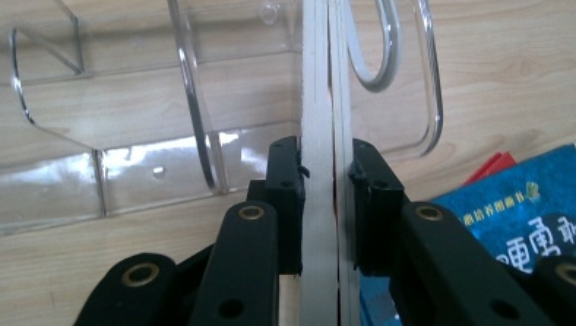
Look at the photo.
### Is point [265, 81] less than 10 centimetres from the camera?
no

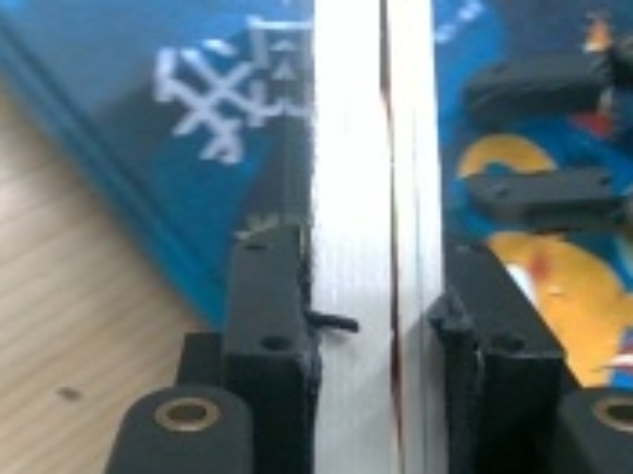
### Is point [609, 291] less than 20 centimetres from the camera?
no

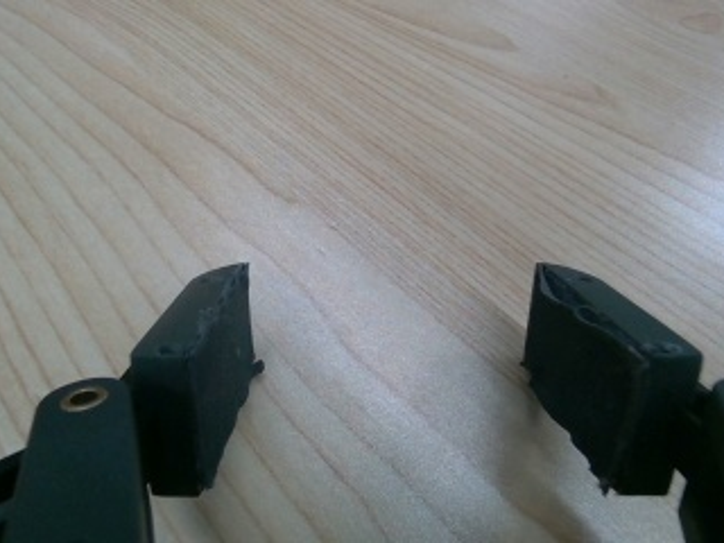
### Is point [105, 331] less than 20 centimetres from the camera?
yes

